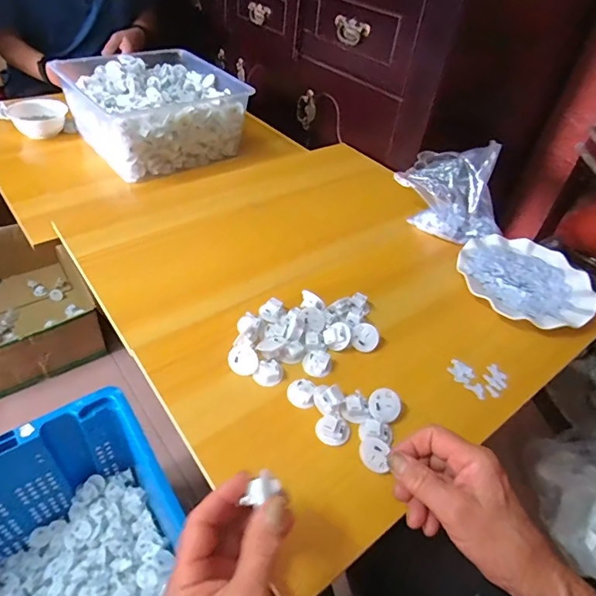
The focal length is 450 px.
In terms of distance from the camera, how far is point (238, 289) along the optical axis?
1.921 feet

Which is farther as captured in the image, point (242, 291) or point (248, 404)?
point (242, 291)

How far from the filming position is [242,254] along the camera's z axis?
0.63 meters

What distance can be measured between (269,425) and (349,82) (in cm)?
74.0

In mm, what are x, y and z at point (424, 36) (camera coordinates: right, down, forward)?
(304, -629, 1037)

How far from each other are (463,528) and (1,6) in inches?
59.08

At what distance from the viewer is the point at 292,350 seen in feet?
1.66

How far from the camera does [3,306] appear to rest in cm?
124.1

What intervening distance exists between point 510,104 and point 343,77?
1.619 feet

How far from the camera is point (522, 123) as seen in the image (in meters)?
1.15

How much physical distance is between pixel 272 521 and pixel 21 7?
1414 mm

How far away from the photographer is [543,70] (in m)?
1.02

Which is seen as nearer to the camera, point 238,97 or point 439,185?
point 439,185

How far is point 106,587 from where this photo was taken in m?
0.69

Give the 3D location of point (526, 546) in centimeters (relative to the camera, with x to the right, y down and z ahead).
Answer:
(15.3, 16.5, 30.9)

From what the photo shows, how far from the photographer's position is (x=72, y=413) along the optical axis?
698mm

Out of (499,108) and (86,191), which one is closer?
(86,191)

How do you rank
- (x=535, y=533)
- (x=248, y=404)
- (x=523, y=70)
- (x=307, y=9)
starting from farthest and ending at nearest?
(x=523, y=70) → (x=307, y=9) → (x=248, y=404) → (x=535, y=533)

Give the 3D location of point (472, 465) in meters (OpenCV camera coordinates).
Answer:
(0.129, 0.122, 0.338)

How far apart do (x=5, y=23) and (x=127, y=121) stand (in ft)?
2.50

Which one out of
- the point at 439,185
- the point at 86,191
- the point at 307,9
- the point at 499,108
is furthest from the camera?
the point at 499,108

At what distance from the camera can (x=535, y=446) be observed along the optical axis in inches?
40.88

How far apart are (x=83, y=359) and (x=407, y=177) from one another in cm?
82.3
